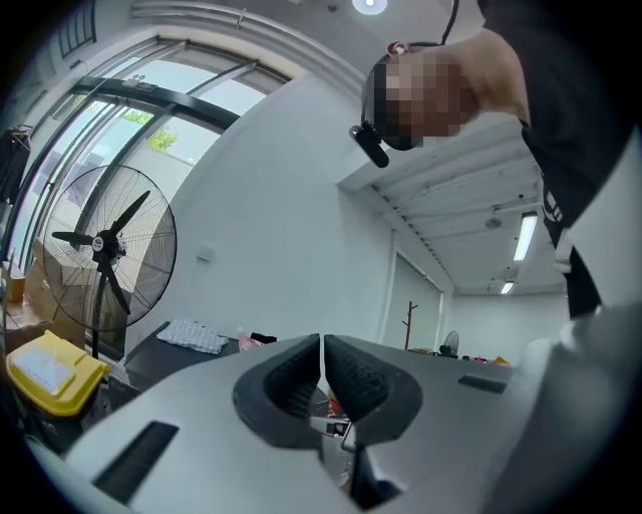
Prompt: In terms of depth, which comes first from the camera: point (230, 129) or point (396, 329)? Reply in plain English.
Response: Pretty sure it's point (230, 129).

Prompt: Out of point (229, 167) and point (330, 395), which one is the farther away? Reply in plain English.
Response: It would be point (330, 395).

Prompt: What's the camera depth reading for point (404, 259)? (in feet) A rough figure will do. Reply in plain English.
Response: Approximately 10 ft.

